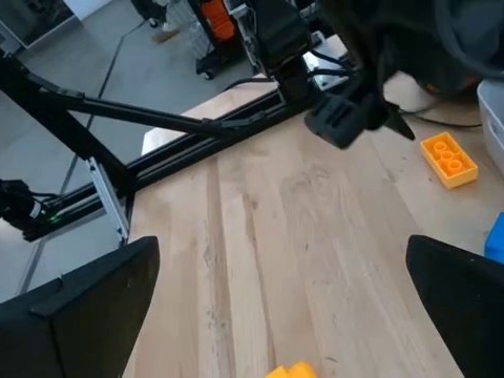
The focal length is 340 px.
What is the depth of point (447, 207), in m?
0.36
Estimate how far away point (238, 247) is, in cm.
46.0
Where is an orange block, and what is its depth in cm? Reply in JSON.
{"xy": [456, 169], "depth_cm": 36.2}
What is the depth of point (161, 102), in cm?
271.2
